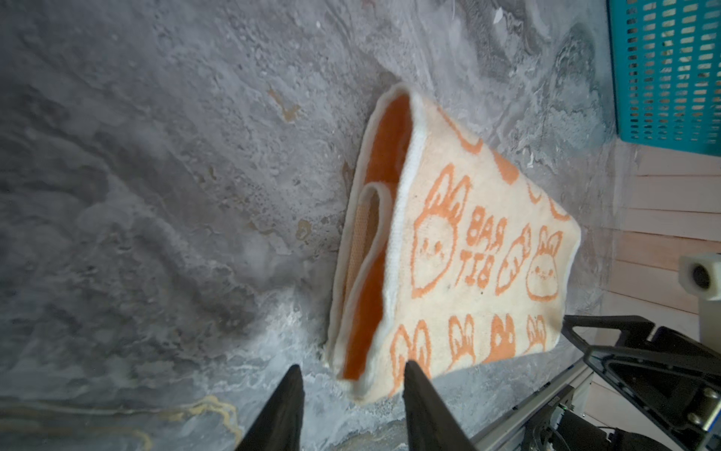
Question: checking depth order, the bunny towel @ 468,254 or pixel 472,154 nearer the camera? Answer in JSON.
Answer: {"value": "pixel 472,154"}

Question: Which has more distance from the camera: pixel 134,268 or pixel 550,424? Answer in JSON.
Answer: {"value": "pixel 550,424"}

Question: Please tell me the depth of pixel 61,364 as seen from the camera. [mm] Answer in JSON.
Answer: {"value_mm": 76}

